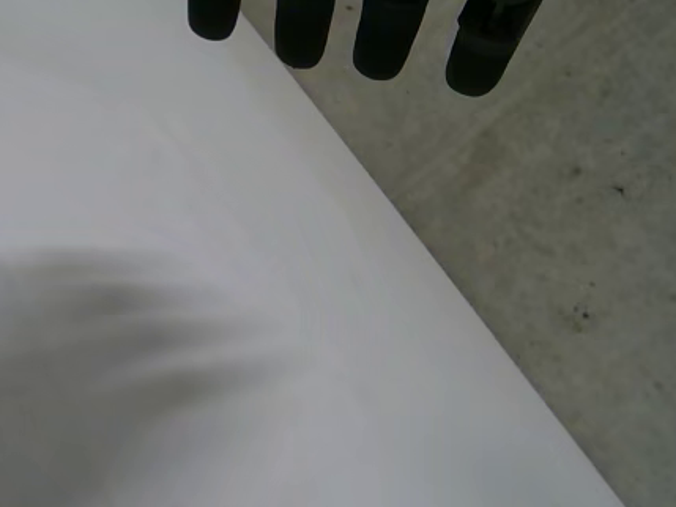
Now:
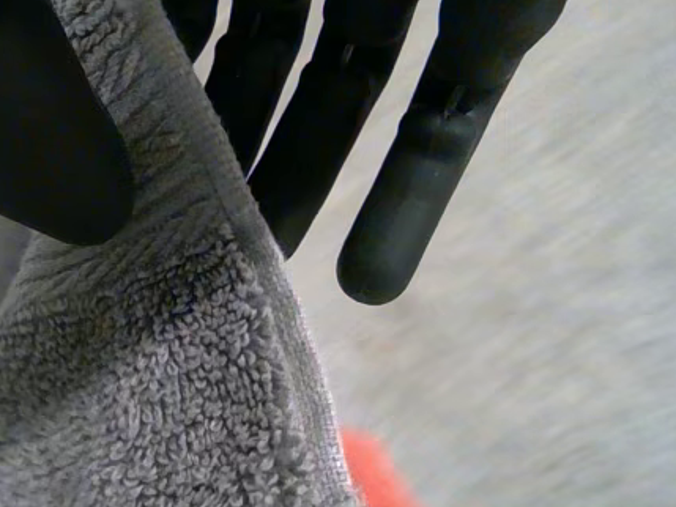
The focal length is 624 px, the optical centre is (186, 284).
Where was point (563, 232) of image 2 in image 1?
out of view
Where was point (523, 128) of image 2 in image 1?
out of view
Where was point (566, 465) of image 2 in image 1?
out of view
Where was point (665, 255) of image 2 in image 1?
out of view
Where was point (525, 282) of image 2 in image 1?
out of view
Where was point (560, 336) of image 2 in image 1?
out of view
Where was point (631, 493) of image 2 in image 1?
out of view
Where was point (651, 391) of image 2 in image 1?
out of view
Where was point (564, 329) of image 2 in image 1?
out of view
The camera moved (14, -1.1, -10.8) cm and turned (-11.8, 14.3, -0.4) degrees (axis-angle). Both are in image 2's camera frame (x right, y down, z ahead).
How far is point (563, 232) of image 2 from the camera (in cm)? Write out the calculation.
Match in image 1: out of view, so can't triangulate
Depth ≈ 61.6 cm
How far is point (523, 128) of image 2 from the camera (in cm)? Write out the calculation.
Match in image 1: out of view, so can't triangulate
Depth ≈ 61.4 cm
